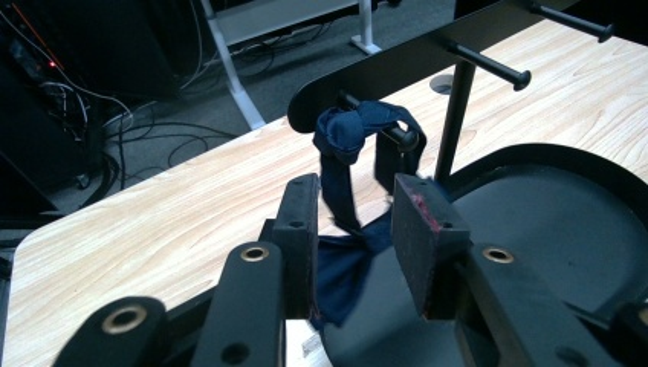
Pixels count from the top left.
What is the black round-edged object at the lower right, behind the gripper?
It is a shallow black tray with a raised rim, forming the base of the stand.
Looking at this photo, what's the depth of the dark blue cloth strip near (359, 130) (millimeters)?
122mm
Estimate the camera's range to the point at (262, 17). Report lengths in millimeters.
1484mm
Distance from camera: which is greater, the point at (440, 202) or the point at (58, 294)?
The point at (58, 294)
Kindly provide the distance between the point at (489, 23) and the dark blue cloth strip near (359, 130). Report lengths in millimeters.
105mm
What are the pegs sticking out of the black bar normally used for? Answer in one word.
Hanging
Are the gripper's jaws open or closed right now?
The gripper's jaws are open.
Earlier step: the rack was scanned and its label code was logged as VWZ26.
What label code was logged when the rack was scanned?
The label code logged for the rack was VWZ26.
